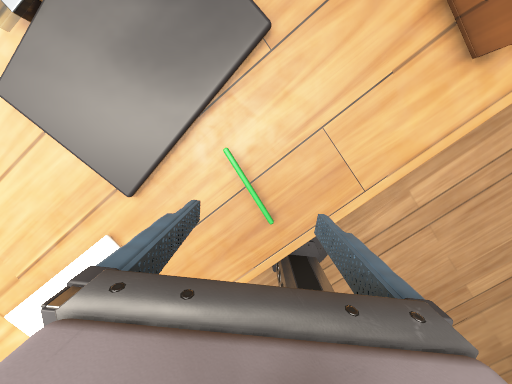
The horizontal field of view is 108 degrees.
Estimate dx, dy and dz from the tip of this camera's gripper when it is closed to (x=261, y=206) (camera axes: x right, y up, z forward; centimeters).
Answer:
(0.7, 0.2, 12.5)

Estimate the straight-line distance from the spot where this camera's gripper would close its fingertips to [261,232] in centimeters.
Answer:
15.7

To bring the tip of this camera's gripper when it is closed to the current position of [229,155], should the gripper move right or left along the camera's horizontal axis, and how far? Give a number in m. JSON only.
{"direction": "left", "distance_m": 0.047}

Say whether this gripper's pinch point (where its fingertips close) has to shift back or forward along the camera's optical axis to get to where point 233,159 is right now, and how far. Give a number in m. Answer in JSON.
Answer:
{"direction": "forward", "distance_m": 0.105}

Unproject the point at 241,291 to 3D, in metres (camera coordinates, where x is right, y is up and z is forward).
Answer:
(-0.005, -0.037, 0.069)

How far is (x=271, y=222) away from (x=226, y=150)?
5.90 inches

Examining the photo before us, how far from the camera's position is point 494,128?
1.013 metres

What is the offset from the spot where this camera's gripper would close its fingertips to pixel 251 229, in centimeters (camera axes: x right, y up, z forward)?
(-1.1, -4.3, 14.7)

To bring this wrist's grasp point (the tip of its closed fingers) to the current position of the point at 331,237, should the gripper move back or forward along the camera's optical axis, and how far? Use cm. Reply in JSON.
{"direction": "back", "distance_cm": 4.0}

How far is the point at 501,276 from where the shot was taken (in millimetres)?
1246

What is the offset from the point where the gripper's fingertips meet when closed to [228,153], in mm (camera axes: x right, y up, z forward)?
(-48, 92, 102)

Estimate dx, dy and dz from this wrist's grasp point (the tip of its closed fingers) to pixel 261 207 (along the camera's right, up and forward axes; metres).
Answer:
(0.007, 0.000, 0.125)

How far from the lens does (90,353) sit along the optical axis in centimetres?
4.4

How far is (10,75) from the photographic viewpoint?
27.6 centimetres

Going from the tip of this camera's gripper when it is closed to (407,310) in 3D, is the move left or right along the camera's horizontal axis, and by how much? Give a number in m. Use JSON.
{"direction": "right", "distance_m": 0.054}

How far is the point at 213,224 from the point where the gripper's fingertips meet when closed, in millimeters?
170

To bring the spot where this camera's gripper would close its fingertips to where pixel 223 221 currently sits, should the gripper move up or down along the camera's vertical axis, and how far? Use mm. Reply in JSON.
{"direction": "down", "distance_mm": 28}

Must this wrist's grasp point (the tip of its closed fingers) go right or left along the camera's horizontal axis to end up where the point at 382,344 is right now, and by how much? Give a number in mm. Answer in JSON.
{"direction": "right", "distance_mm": 36}
